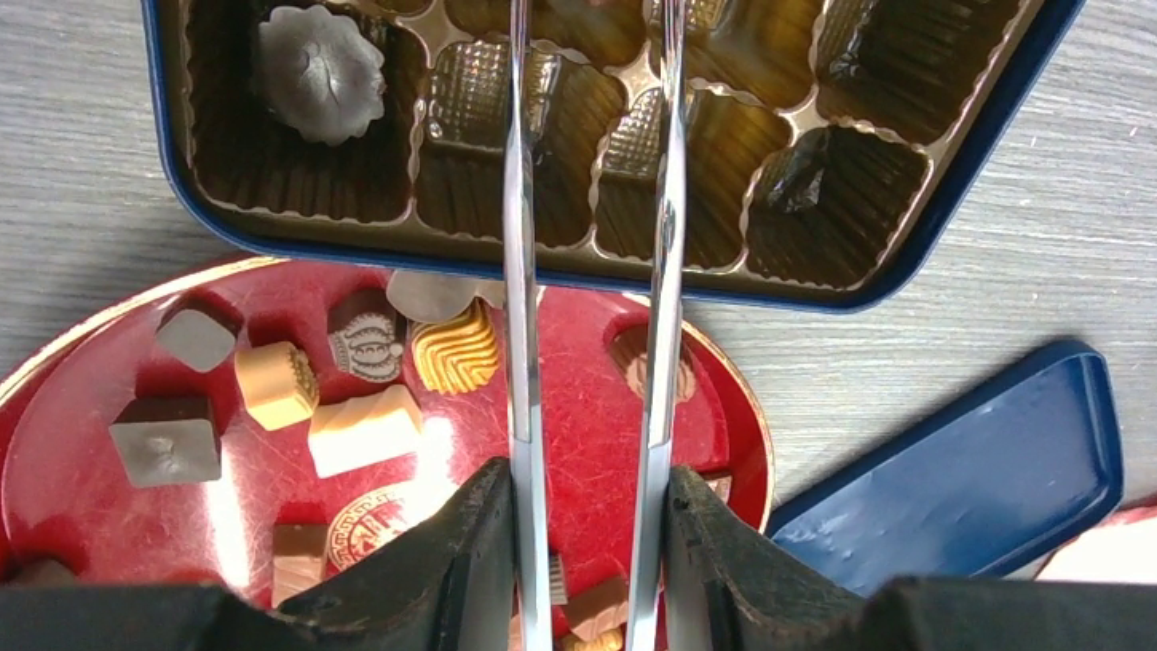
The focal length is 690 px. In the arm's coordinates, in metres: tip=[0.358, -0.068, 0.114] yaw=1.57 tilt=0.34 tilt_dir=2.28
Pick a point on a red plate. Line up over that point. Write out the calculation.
Red plate: pixel (35, 498)
Going straight down, the gripper lands at: (511, 264)
Gap right in the image ≈ -0.171 m
Gap up in the image ≈ -0.067 m
Image right, in the arm's axes = (cos(yaw), sin(yaw)) = (cos(1.57), sin(1.57)) = (0.001, 1.000)
Image up, in the arm's axes = (-sin(yaw), cos(yaw)) = (-1.000, 0.001)
Move = gap right × image right + gap up × image up = -0.171 × (0.001, 1.000) + (-0.067) × (-1.000, 0.001) = (0.067, -0.171) m
Goal = tip + move = (0.358, -0.068) + (0.067, -0.171) = (0.425, -0.239) m
Length of the move = √(0.067² + (-0.171)²) = 0.184 m
Lined up to begin with (within 0.02 m)? 0.184 ≥ 0.02, so no
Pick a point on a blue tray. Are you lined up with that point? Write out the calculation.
Blue tray: pixel (993, 482)
Going straight down, the gripper lands at: (511, 264)
Gap right in the image ≈ 0.255 m
Gap up in the image ≈ -0.169 m
Image right, in the arm's axes = (cos(yaw), sin(yaw)) = (cos(1.57), sin(1.57)) = (0.001, 1.000)
Image up, in the arm's axes = (-sin(yaw), cos(yaw)) = (-1.000, 0.001)
Move = gap right × image right + gap up × image up = 0.255 × (0.001, 1.000) + (-0.169) × (-1.000, 0.001) = (0.169, 0.255) m
Goal = tip + move = (0.358, -0.068) + (0.169, 0.255) = (0.527, 0.187) m
Length of the move = √(0.169² + 0.255²) = 0.306 m
Lined up (within 0.02 m)? 0.306 ≥ 0.02, so no
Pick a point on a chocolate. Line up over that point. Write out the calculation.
Chocolate: pixel (364, 318)
Going straight down, the gripper lands at: (511, 264)
Gap right in the image ≈ -0.047 m
Gap up in the image ≈ -0.002 m
Image right, in the arm's axes = (cos(yaw), sin(yaw)) = (cos(1.57), sin(1.57)) = (0.001, 1.000)
Image up, in the arm's axes = (-sin(yaw), cos(yaw)) = (-1.000, 0.001)
Move = gap right × image right + gap up × image up = -0.047 × (0.001, 1.000) + (-0.002) × (-1.000, 0.001) = (0.002, -0.047) m
Goal = tip + move = (0.358, -0.068) + (0.002, -0.047) = (0.360, -0.115) m
Length of the move = √(0.002² + (-0.047)²) = 0.047 m
Lined up to begin with (within 0.02 m)? 0.047 ≥ 0.02, so no
